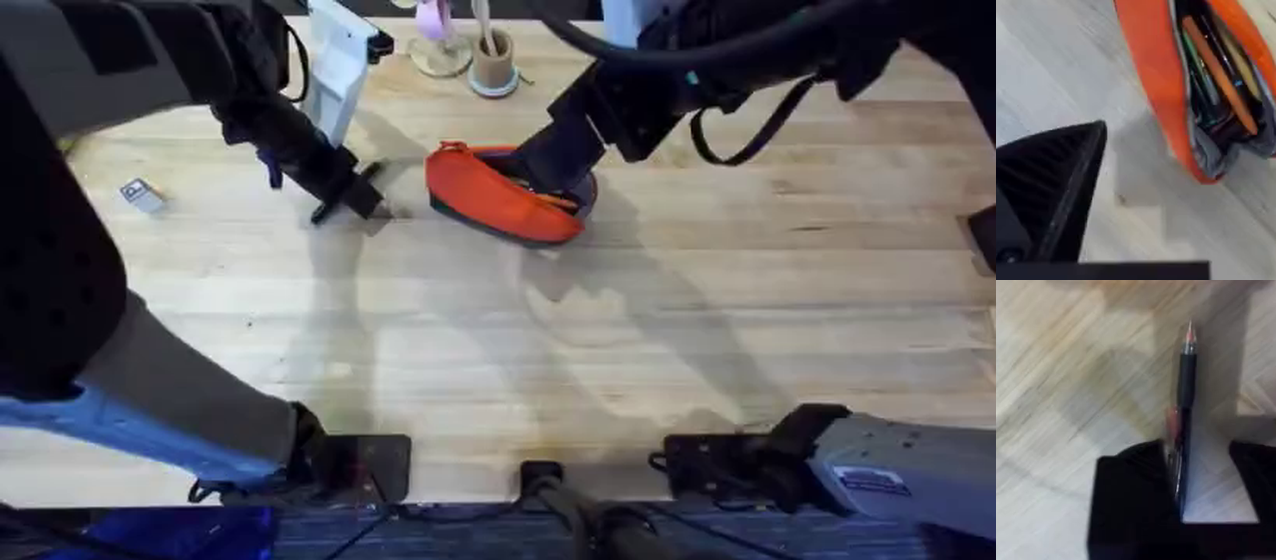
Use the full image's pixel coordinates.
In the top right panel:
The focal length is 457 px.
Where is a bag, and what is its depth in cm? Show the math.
Location: (1154, 38)
Edge pixels: (1131, 56), (1245, 10)
Apparent size = sqrt((1245 - 1131)^2 + (56 - 10)^2) = 123 px
Physical size ≈ 9.6 cm
Distance = focal length * physical size / apparent size = 457 * 9.6 / 123 = 35.7 cm
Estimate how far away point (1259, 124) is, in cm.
38.3
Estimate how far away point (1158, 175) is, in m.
0.409
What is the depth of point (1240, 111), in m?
0.380
